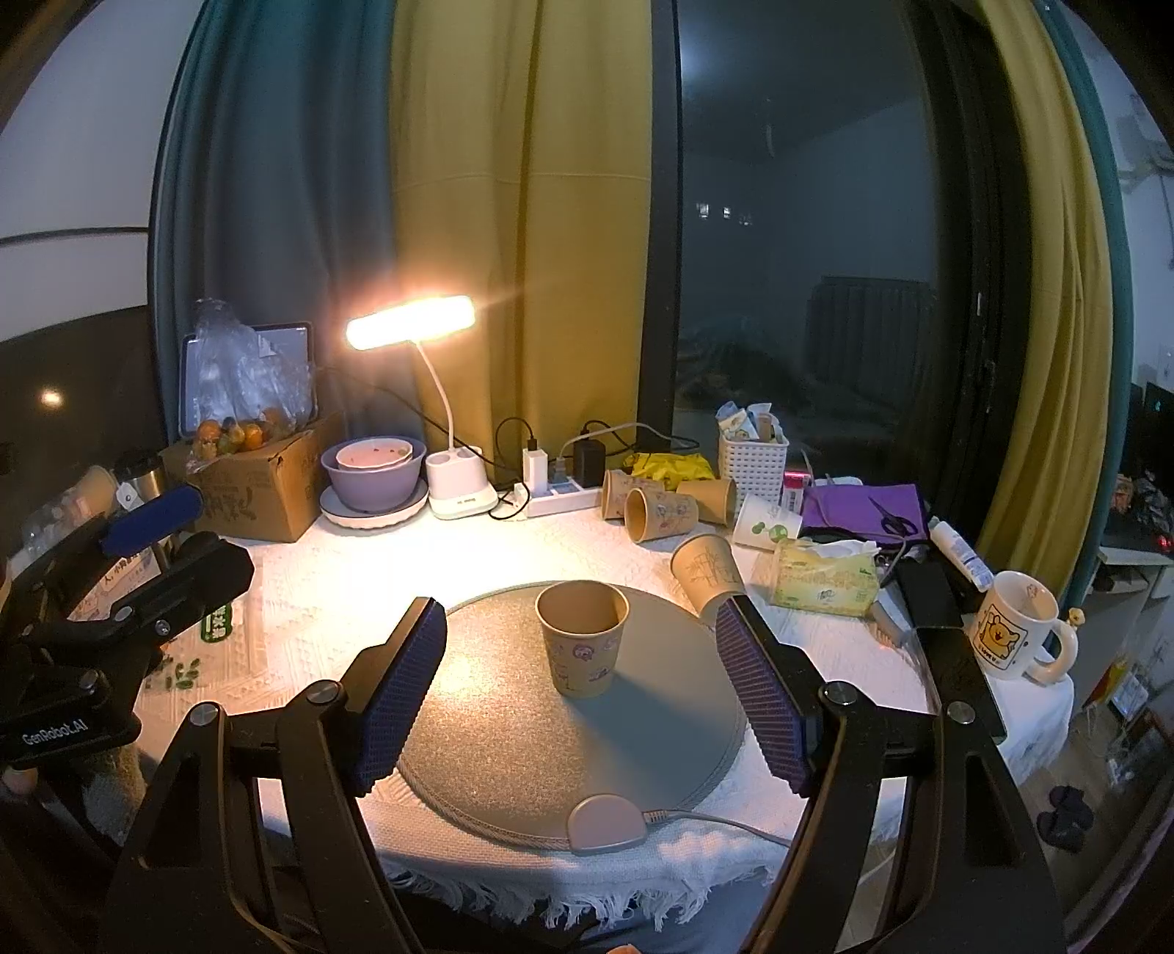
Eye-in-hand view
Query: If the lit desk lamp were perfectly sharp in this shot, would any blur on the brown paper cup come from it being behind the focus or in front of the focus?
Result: in front of the focus
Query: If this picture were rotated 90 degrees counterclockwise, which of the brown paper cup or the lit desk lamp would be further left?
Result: the lit desk lamp
